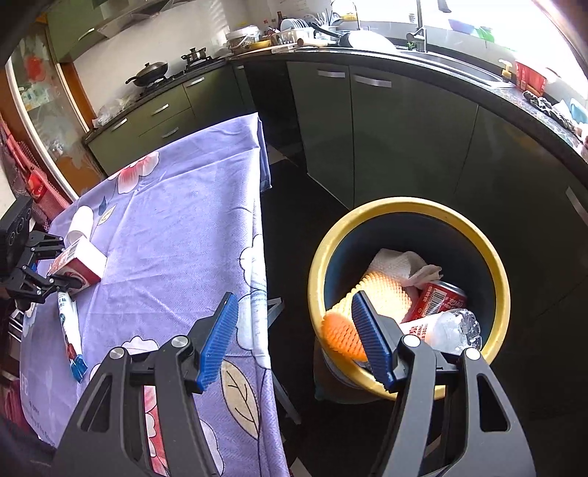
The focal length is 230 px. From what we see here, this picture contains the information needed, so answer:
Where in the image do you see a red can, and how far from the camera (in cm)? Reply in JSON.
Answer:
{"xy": [437, 299], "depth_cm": 22.9}

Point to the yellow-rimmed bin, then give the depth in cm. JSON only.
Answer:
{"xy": [404, 204], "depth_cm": 25.7}

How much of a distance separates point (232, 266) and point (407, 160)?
579mm

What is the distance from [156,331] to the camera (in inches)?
6.45

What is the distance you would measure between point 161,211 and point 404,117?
57.6cm

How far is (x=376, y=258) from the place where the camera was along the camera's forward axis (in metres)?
0.292

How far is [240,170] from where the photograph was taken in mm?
266

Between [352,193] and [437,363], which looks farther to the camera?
[352,193]

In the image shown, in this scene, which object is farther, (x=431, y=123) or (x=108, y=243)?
(x=431, y=123)

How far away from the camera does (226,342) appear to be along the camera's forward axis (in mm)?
94

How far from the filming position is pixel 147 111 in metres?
1.222

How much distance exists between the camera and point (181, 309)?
0.173 metres

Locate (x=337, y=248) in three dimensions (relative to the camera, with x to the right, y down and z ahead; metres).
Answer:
(0.051, 0.007, 0.251)

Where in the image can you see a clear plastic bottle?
(448, 330)

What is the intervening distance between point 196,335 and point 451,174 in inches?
22.99

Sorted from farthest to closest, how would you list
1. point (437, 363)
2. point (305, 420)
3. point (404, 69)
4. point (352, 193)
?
1. point (352, 193)
2. point (305, 420)
3. point (404, 69)
4. point (437, 363)

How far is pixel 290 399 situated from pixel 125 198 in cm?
77.9

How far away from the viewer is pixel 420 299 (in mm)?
246

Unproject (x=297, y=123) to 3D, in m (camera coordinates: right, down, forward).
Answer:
(0.027, -0.587, 1.024)

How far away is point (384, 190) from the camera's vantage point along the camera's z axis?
72.7 centimetres

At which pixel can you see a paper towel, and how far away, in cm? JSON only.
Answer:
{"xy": [397, 262], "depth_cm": 27.7}
